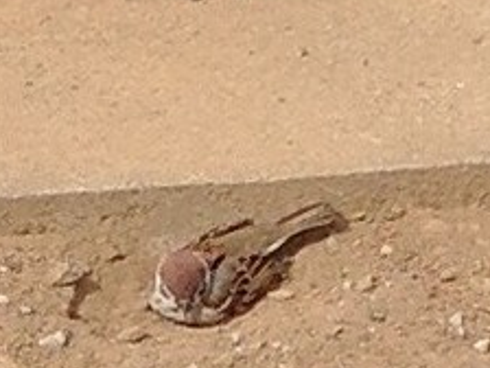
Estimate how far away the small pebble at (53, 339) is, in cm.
434.4
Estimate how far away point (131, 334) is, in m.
4.379
